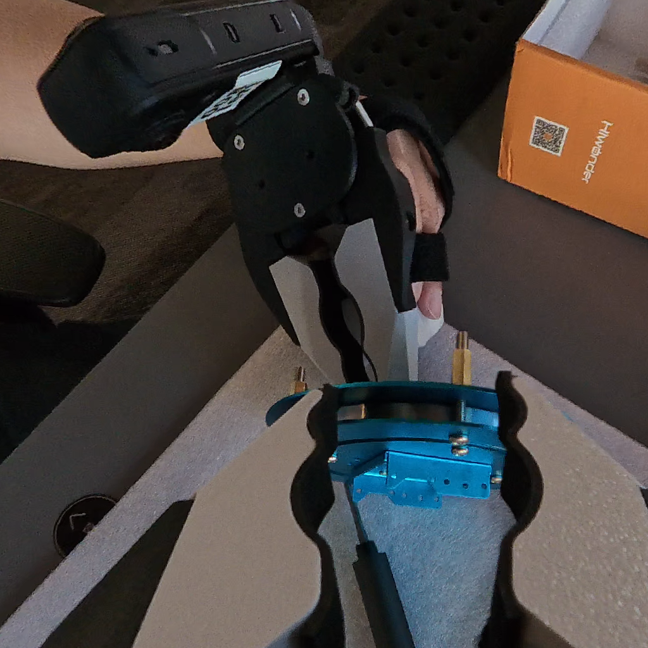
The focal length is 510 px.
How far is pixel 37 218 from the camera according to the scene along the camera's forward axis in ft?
1.681

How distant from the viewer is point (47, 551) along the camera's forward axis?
0.866 ft

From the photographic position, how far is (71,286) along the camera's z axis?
1.563 feet

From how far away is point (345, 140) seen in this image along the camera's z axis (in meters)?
0.226

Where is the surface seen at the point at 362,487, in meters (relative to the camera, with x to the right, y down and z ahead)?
(0.017, 0.071, 0.208)

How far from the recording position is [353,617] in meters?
0.216

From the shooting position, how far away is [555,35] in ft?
0.979

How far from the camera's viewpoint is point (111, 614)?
0.072 meters

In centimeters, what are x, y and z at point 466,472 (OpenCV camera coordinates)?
(5.2, 5.4, 16.9)

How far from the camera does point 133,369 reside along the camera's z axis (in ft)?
1.020

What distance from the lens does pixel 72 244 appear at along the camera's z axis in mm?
496
